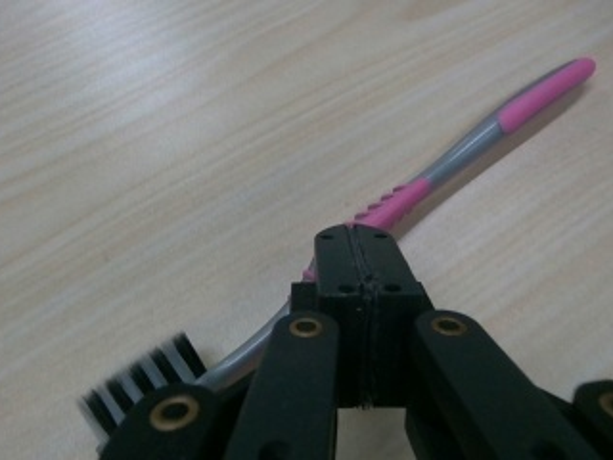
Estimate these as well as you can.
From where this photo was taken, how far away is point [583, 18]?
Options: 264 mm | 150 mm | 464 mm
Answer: 150 mm
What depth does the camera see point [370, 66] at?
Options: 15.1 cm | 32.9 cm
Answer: 15.1 cm
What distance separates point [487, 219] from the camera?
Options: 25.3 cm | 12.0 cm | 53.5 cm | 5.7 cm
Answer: 12.0 cm
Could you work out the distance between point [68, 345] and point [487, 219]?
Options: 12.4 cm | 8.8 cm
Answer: 12.4 cm
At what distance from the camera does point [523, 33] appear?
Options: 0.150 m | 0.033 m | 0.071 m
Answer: 0.150 m
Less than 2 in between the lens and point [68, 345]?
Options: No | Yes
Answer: No
